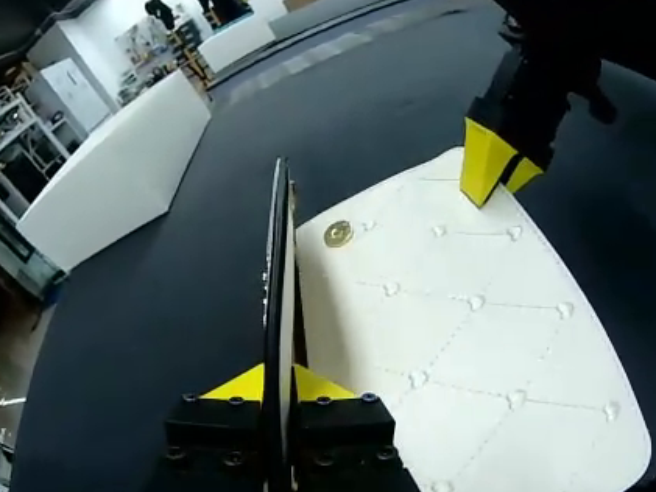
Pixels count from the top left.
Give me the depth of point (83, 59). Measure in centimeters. 348.0 cm
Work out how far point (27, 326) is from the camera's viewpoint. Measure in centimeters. 236.1 cm
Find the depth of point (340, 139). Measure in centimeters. 38.6 cm
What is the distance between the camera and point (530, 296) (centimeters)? 12.7 cm
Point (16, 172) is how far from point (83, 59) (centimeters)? 262.0 cm
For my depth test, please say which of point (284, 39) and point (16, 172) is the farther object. Point (16, 172)
